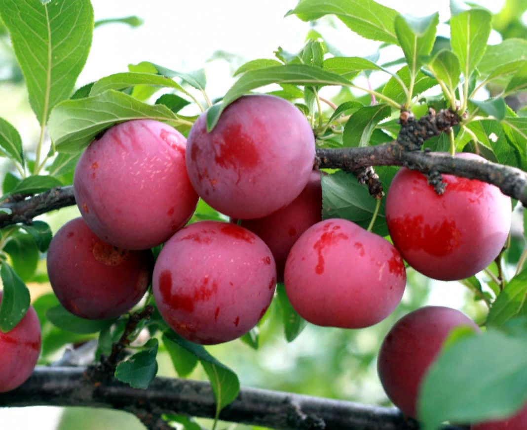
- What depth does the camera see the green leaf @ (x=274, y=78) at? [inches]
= 11.4
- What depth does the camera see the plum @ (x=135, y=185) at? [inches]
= 12.0
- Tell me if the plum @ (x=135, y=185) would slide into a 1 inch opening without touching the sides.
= No
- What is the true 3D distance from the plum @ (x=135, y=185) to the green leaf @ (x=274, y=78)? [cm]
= 6.1
